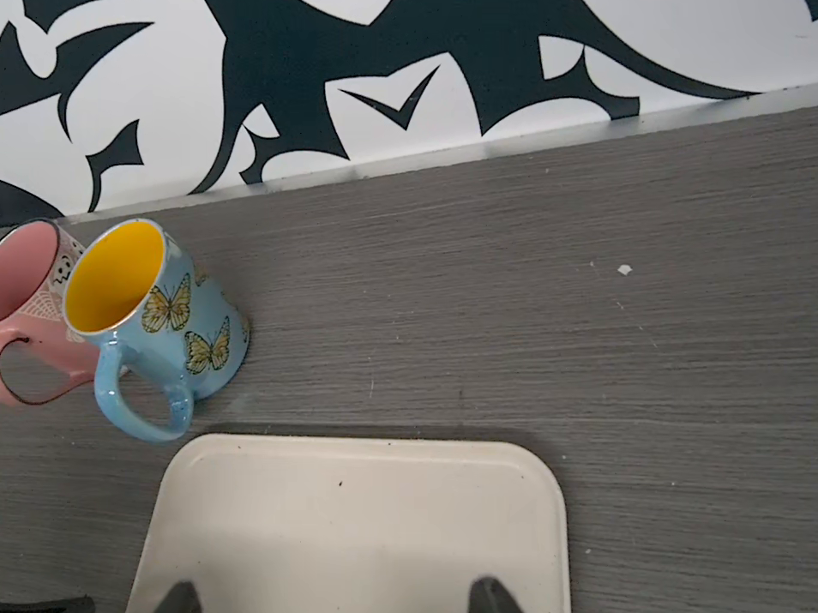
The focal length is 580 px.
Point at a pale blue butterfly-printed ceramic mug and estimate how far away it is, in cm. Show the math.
Position in the image: (158, 318)
Endpoints: (76, 264), (208, 396)
Size in pixels = √((208 − 76)² + (396 − 264)²) = 187 px
True size ≈ 12.9 cm
Distance = focal length × true size / size in pixels = 580 × 12.9 / 187 = 40.0 cm
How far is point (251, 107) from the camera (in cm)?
51.5
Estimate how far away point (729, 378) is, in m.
0.315
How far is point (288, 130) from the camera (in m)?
0.529
